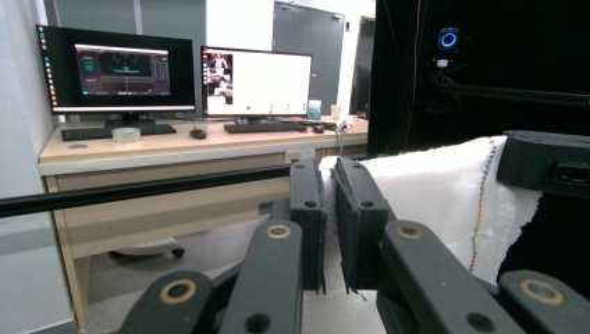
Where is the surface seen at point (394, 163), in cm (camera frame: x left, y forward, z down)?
(-4.3, 13.0, -0.2)

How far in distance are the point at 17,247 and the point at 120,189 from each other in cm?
53.4

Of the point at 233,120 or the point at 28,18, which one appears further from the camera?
the point at 233,120

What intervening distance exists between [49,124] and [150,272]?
2.791 ft

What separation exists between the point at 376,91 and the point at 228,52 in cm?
76.1

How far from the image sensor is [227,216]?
4.753 ft

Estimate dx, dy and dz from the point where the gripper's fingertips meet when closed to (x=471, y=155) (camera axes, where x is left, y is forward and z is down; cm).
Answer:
(-7.6, 3.3, -1.3)

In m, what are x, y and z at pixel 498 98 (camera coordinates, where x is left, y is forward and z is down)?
(-0.744, 1.097, -0.253)

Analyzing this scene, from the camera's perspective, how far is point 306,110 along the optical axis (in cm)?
181.3

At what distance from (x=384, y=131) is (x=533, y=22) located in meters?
0.638

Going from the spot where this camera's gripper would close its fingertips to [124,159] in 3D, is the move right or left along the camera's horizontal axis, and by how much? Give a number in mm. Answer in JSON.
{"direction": "left", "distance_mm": 635}

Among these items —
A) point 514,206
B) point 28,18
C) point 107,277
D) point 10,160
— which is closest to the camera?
point 514,206

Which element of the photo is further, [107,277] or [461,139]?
[107,277]

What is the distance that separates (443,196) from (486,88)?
1222mm

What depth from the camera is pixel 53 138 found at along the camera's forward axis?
1186 mm

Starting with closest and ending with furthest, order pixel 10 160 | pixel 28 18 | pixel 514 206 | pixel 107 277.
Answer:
pixel 514 206, pixel 10 160, pixel 28 18, pixel 107 277

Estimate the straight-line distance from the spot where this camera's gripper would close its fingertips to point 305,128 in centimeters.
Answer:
157.8

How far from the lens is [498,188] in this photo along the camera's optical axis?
0.159 m

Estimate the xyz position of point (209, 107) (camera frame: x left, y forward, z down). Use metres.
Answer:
(0.448, 1.573, -0.310)

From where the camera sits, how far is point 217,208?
141.1cm

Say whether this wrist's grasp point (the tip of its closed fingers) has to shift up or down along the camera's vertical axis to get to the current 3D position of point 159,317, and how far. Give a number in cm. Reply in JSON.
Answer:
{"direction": "down", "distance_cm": 1.8}

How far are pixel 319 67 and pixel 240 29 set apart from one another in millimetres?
1284

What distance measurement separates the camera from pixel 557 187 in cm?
13.8

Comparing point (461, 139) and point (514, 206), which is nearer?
point (514, 206)

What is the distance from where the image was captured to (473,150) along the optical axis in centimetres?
14.7

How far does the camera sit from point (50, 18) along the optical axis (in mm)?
1397

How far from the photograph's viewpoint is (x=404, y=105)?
133.2 centimetres
